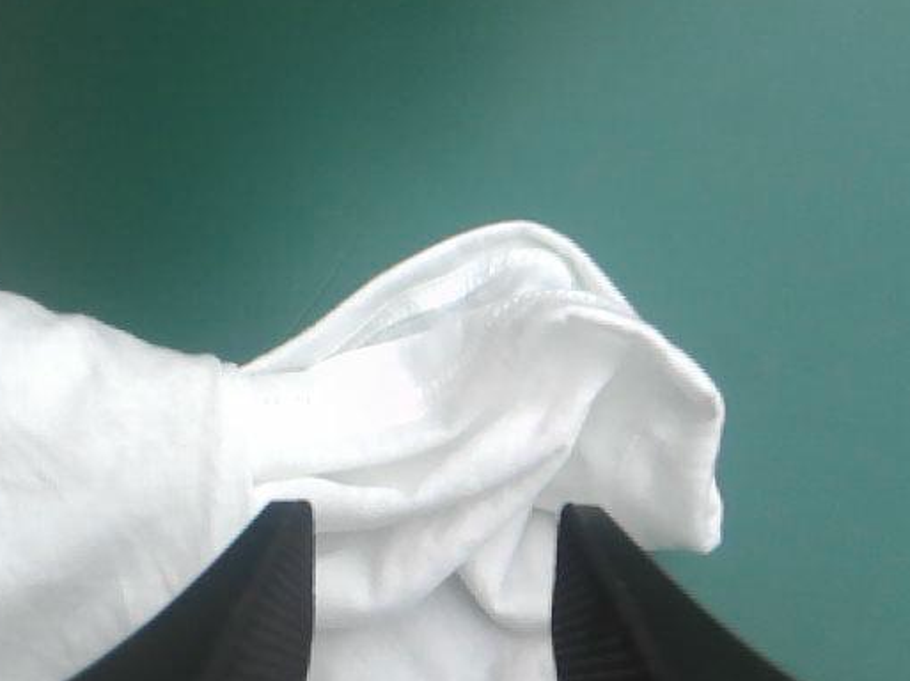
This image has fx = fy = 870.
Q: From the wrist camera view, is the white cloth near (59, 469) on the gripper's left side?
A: Yes.
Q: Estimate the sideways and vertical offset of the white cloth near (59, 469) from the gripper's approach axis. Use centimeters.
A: Left 9.0 centimeters / down 3.2 centimeters.
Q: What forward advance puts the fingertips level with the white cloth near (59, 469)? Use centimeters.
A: ~8.4 centimeters.
